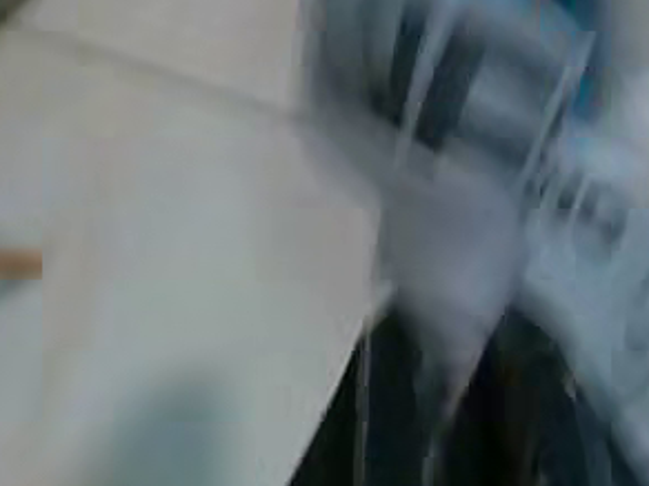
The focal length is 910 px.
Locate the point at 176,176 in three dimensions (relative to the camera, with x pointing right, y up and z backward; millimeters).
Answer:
(-148, 67, -927)

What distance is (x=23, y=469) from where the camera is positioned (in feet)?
2.847

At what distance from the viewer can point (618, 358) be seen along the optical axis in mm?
121

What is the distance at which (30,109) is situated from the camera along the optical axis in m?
0.953

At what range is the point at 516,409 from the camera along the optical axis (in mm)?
78

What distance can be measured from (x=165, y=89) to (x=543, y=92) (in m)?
0.898

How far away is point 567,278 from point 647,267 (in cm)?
1.4

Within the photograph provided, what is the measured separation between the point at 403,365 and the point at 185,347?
0.817 m

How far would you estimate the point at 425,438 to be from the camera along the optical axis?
0.076m

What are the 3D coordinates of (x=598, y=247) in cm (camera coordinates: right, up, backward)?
(3.5, -0.1, -11.3)

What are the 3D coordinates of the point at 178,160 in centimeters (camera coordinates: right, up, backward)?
(-14.7, 8.3, -93.2)

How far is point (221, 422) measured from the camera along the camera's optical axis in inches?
33.92

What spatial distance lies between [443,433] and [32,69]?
3.152 feet

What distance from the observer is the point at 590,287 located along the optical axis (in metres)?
0.114

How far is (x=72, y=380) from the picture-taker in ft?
2.892

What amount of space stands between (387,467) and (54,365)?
859mm

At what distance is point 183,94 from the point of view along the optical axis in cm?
95.4
